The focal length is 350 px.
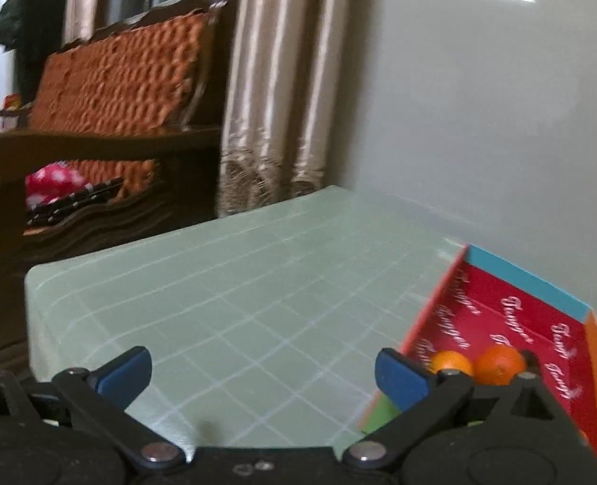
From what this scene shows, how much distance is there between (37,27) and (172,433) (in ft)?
7.106

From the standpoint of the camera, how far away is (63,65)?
3.946ft

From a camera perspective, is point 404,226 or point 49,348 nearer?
point 49,348

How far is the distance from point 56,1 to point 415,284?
2.195m

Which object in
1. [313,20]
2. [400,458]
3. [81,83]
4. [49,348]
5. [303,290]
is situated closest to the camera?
[400,458]

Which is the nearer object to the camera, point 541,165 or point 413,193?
point 541,165

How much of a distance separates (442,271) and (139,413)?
363 millimetres

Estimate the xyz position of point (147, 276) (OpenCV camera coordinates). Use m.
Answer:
(-0.133, 0.029, 0.292)

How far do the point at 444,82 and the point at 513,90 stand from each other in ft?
0.399

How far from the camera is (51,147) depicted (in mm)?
427

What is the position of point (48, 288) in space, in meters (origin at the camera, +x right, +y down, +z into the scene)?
(-0.215, 0.037, 0.247)

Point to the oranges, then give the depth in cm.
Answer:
[501,364], 20.6 cm

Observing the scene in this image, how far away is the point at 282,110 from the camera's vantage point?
1.929 ft

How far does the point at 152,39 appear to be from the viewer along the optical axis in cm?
75.6

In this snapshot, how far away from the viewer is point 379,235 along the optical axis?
47.3cm

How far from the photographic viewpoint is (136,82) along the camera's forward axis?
2.543ft

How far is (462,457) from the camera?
0.053m

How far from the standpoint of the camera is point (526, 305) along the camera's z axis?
314mm
